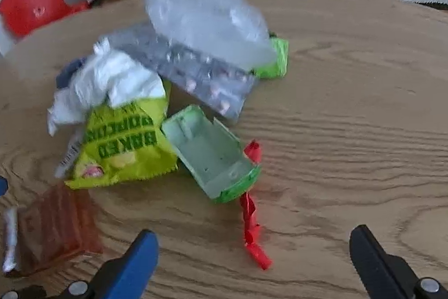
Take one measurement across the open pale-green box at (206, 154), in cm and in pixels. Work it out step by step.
True size ≈ 3.6 cm
Opposite edges: (187, 169), (234, 135)
Apparent size = √((234 − 187)² + (169 − 135)²) = 58 px
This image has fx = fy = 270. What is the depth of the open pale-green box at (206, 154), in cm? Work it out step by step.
Distance = focal length × true size / apparent size = 270 × 3.6 / 58 = 16.8 cm
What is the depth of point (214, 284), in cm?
14.2
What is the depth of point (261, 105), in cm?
21.5
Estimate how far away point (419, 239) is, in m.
0.144
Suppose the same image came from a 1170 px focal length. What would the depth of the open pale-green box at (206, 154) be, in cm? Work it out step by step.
Distance = focal length × true size / apparent size = 1170 × 3.6 / 58 = 72.6 cm
